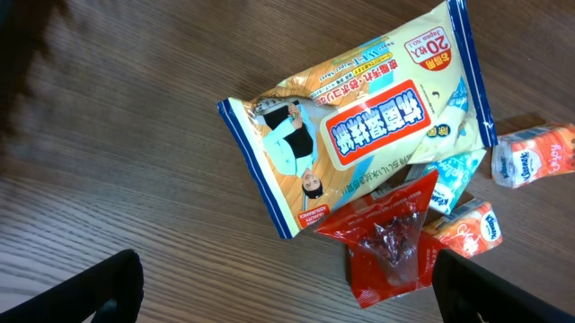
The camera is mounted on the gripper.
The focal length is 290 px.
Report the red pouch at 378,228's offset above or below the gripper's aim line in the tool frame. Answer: 82 mm down.
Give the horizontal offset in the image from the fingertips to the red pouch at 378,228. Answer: 75 mm to the right.
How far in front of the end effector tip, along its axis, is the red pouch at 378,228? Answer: 121 mm.
